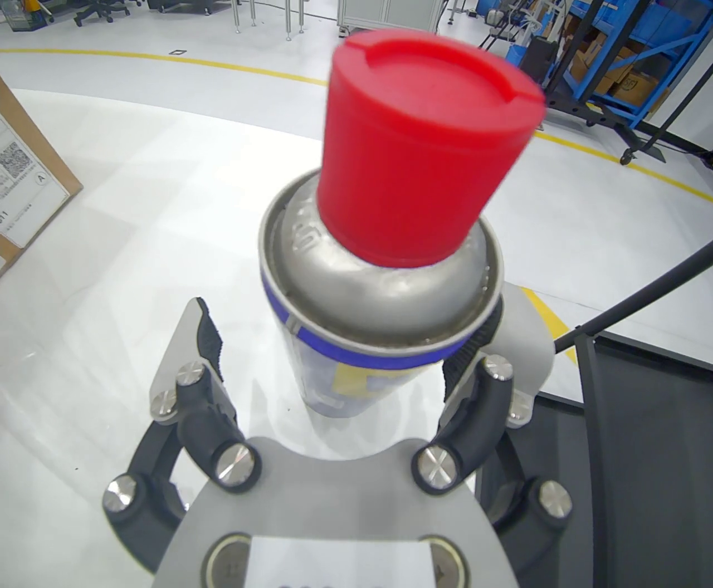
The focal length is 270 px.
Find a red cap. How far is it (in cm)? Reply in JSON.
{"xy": [429, 119], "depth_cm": 3.3}
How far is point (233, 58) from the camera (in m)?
2.007
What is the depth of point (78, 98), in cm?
38.3
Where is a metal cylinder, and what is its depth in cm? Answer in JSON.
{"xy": [360, 325], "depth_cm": 5.9}
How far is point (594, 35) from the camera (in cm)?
191.0
